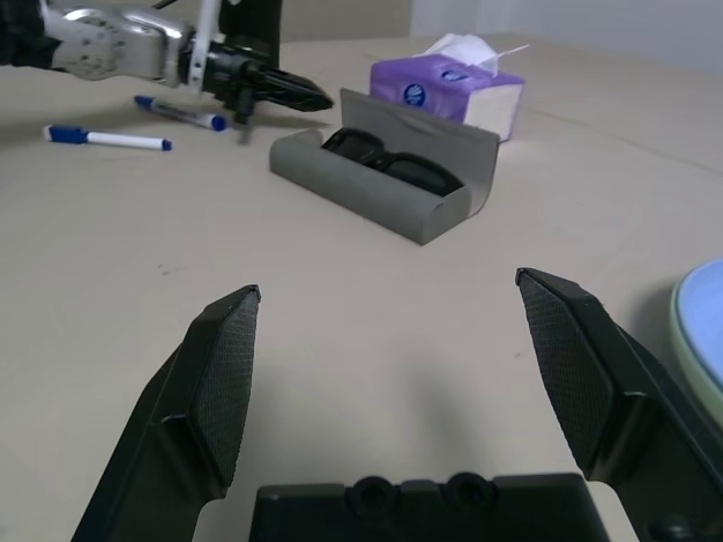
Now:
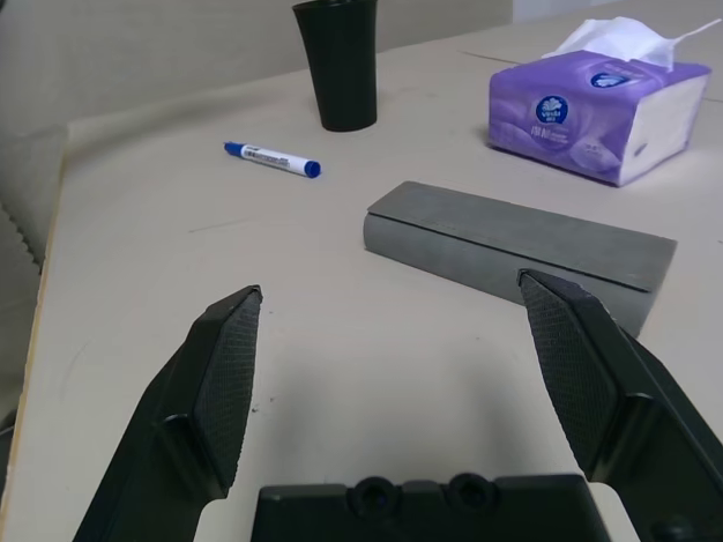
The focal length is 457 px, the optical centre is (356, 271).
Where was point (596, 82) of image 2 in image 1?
[445, 76]
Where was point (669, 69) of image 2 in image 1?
[494, 75]
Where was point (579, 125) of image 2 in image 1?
[433, 108]
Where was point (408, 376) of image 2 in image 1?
[289, 257]
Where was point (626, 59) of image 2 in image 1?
[468, 64]
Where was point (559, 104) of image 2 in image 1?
[420, 91]
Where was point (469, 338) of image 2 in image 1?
[336, 237]
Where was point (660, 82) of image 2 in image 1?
[486, 82]
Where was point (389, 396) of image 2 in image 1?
[275, 267]
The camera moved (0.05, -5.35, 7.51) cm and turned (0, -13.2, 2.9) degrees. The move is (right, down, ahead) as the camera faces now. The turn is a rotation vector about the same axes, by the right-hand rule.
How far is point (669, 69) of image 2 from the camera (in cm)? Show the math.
Match in image 1: (494, 75)
Lens distortion: small
Corrected for the turn = (494, 75) rotated by (0, 13.2, -2.9) degrees = (608, 45)
Parallax in x = 608 - 669 = -61 px
Pixels from centre = 608 - 356 = 252 px
Depth = (focal length * move right - pixels from centre * move ahead) / parallax = (457 * 0.05 - 252 * 7.51) / (-61) = (22.85 - 1892.52) / (-61) = -1869.67 / (-61) = 30.7 cm
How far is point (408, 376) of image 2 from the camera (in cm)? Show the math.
Match in image 1: (289, 257)
Lens distortion: small
Corrected for the turn = (289, 257) rotated by (0, 13.2, -2.9) degrees = (394, 258)
Parallax in y = 258 - 376 = -118 px
Pixels from centre = 258 - 271 = -13 px
Depth = (focal length * move down - pixels from centre * move ahead) / parallax = (457 * (-5.35) - (-13) * 7.51) / (-118) = (-2444.95 - (-97.63)) / (-118) = -2347.32 / (-118) = 19.9 cm
